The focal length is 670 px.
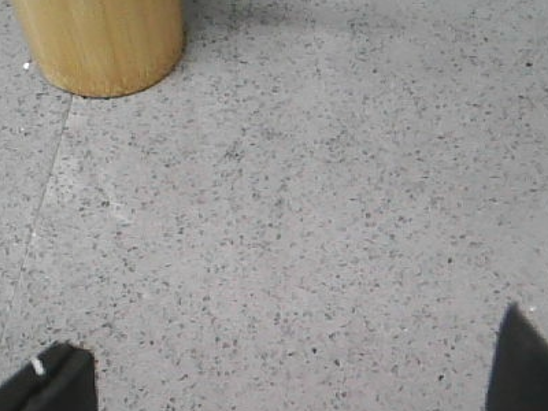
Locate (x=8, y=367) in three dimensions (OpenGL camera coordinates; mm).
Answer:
(-105, -64, -270)

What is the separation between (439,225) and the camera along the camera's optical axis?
1.014 feet

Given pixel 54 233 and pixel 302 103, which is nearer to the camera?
pixel 54 233

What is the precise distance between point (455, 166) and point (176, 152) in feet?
0.445

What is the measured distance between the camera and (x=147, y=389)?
0.876 ft

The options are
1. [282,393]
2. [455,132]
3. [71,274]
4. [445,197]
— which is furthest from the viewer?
[455,132]

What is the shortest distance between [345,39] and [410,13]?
0.043 metres

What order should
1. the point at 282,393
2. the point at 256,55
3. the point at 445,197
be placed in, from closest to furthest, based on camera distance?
the point at 282,393 < the point at 445,197 < the point at 256,55

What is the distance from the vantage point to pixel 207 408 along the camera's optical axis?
0.264m

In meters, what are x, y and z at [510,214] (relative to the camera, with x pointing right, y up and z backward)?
(0.109, -0.004, -0.313)

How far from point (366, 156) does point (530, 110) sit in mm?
92

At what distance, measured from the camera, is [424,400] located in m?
0.267

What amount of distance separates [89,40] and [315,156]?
118 millimetres

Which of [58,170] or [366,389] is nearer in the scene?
[366,389]

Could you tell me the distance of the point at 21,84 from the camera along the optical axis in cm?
34.8

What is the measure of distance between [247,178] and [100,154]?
72 mm

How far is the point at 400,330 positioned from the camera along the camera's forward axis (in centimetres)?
28.2

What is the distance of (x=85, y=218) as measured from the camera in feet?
1.007

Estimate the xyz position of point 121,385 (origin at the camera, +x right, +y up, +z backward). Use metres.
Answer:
(-0.060, -0.071, -0.268)

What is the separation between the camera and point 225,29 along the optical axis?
14.65 inches

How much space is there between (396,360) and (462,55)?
7.03 inches

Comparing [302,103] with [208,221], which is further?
[302,103]

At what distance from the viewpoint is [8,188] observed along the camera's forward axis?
12.38 inches
